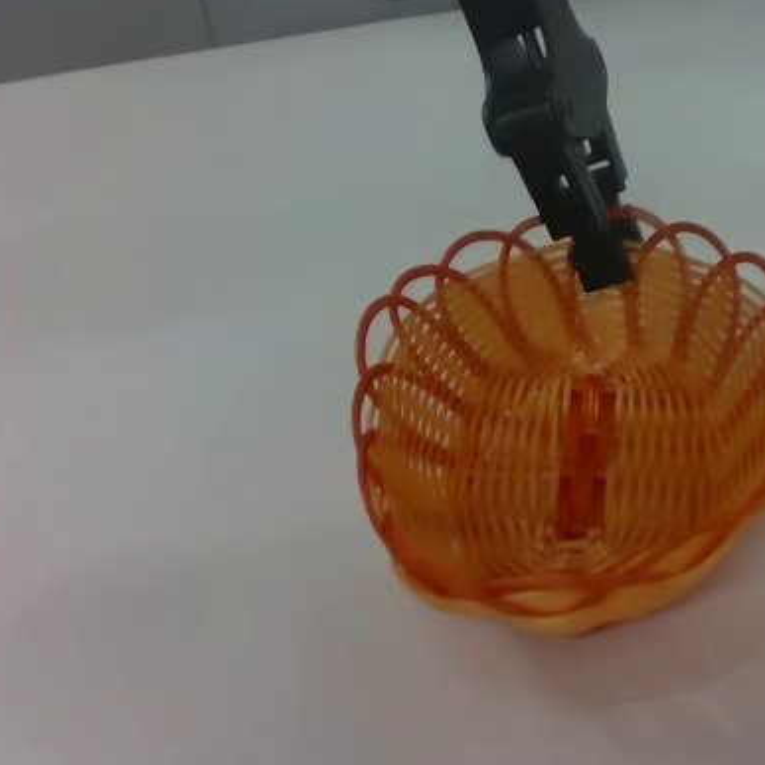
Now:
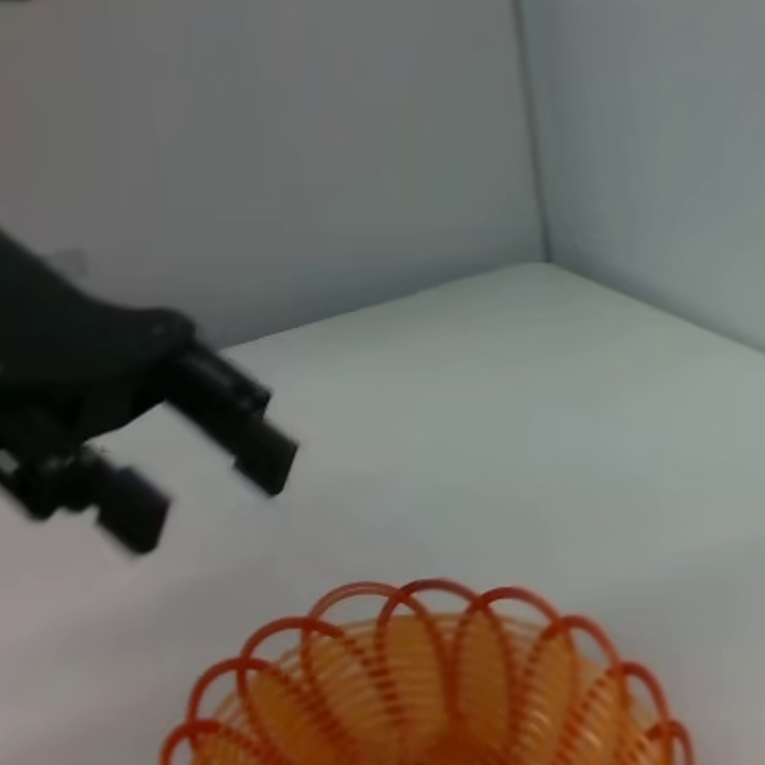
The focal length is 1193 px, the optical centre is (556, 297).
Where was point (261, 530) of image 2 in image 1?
[499, 183]
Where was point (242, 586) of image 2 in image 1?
[480, 230]
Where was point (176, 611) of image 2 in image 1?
[418, 243]
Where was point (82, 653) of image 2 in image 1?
[331, 265]
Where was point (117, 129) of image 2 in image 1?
out of view
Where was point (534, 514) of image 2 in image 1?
out of view
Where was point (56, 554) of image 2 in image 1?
[305, 175]
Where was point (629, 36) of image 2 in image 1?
out of view
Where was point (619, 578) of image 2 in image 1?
out of view
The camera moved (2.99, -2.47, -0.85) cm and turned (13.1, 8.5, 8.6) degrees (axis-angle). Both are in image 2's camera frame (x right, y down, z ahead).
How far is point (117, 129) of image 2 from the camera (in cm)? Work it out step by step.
Same point in image 1: out of view, so can't triangulate
Estimated depth: about 77.0 cm
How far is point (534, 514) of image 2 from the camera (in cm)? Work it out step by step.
Same point in image 1: out of view, so can't triangulate
Estimated depth: about 54.4 cm
